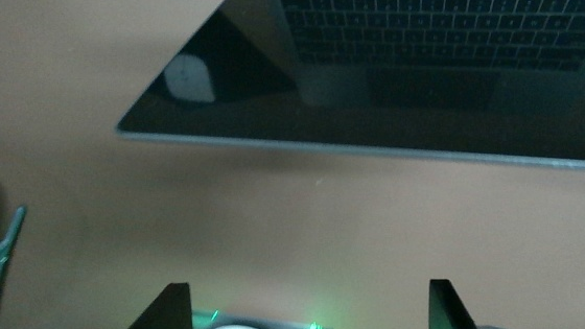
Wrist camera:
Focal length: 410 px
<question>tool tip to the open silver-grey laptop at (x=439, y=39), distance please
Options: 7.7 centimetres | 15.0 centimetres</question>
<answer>15.0 centimetres</answer>
